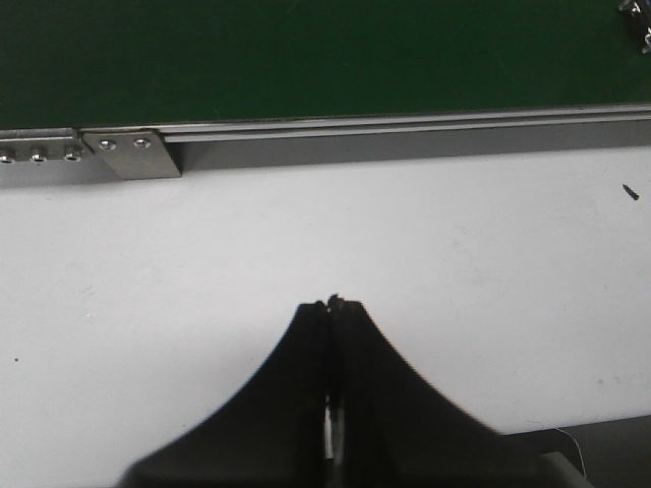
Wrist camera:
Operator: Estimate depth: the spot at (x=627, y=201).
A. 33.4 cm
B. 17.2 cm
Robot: A
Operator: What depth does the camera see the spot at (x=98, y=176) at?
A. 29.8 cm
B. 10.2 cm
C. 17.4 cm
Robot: A
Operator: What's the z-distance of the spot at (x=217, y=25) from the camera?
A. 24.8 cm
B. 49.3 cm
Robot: A
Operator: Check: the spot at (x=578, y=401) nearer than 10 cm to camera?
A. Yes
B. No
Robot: B
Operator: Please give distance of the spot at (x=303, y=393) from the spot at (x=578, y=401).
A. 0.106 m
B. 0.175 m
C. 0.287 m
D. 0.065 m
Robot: C
